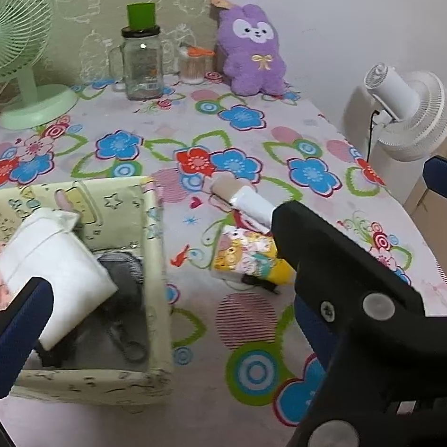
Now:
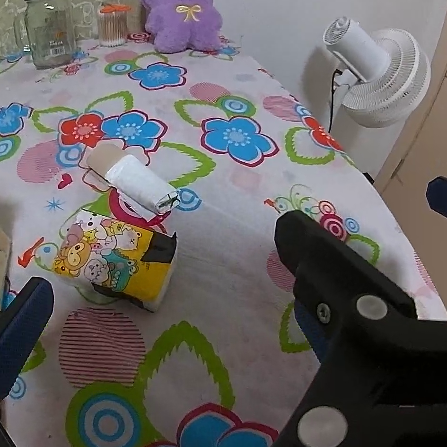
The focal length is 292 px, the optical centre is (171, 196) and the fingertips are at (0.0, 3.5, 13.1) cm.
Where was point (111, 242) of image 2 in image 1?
[253, 246]
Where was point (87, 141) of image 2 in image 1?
[204, 171]
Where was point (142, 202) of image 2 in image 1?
[260, 220]
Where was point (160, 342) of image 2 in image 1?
[285, 313]
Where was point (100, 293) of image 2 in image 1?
[244, 282]
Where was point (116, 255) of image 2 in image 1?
[259, 254]
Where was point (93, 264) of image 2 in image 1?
[245, 261]
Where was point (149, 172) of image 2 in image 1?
[263, 199]
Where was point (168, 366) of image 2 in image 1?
[292, 328]
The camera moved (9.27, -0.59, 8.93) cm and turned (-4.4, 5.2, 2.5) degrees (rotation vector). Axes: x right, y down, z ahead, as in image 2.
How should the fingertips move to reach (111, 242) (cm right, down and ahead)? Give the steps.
In image 1: (253, 246)
Lens distortion: small
Without the rotation = (253, 246) rotated by (4.4, -5.2, -2.5) degrees = (226, 219)
Shift in x = 226 − 111 = 115 px
Pixels from centre = 226 − 171 = 55 px
Depth = (focal length × move right − pixels from centre × move ahead) ÷ shift = (292 × 9.27 − 55 × 8.93) ÷ 115 = (2706.84 − 491.15) ÷ 115 = 2215.69 ÷ 115 = 19.3 cm
Right of the camera = (x − centre x) × depth ÷ focal length = (111 − 171) × 19.3 ÷ 292 = -4.0 cm
Down from the camera = (y − centre y) × depth ÷ focal length = (242 − 196) × 19.3 ÷ 292 = 3.0 cm
From the fingertips = (right, down, depth) − fingertips = (-4.0, 3.0, 19.3) − (0.0, 3.5, 13.1) = (-4.0, -0.5, 6.2) cm
Between the fingers? no
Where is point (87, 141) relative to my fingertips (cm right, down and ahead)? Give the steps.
In image 1: (204, 171)
Lens distortion: small
Without the rotation = (204, 171) rotated by (4.4, -5.2, -2.5) degrees = (176, 148)
Shift in x = 176 − 87 = 89 px
Pixels from centre = 176 − 171 = 5 px
Depth = (focal length × move right − pixels from centre × move ahead) ÷ shift = (292 × 9.27 − 5 × 8.93) ÷ 89 = (2706.84 − 44.65) ÷ 89 = 2662.19 ÷ 89 = 29.9 cm
Right of the camera ≈ -9.1 cm
Down from the camera ≈ -6.0 cm
From the fingertips = (right, down, depth) − fingertips = (-9.1, -6.0, 29.9) − (0.0, 3.5, 13.1) = (-9.1, -9.5, 16.8) cm
Between the fingers? no
